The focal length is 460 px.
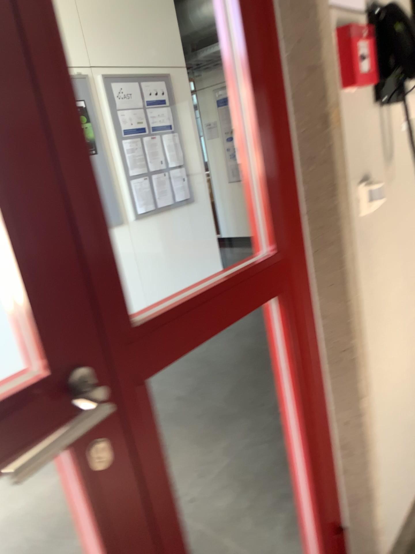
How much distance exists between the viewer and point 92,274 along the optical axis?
635mm

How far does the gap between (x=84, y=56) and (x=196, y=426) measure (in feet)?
9.55

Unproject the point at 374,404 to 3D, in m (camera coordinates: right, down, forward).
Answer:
(0.46, 0.36, 1.28)

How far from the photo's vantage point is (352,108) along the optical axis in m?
1.13

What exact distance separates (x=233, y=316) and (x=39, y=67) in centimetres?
52

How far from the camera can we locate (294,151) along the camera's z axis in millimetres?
1037

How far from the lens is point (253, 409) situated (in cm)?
242

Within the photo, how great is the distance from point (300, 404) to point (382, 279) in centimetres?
47

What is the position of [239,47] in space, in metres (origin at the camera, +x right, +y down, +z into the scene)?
(0.06, -0.44, 0.89)

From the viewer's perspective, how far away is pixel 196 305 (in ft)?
2.62

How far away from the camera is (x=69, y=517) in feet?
6.25

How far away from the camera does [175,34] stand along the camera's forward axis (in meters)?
4.45

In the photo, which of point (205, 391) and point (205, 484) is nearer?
point (205, 484)

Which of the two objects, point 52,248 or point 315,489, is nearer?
point 52,248

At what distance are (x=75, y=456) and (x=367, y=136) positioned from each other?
1037 mm

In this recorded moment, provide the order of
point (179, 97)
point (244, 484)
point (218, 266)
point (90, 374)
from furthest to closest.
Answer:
point (218, 266)
point (179, 97)
point (244, 484)
point (90, 374)

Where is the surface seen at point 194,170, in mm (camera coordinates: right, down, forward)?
(-141, -1066, 4684)

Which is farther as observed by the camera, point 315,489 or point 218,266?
point 218,266

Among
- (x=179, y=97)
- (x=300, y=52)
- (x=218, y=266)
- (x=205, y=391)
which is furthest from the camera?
(x=218, y=266)

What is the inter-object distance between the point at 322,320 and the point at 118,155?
10.3ft

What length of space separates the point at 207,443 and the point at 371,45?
5.84 ft

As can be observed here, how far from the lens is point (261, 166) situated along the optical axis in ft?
3.11

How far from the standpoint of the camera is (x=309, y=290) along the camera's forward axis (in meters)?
1.10
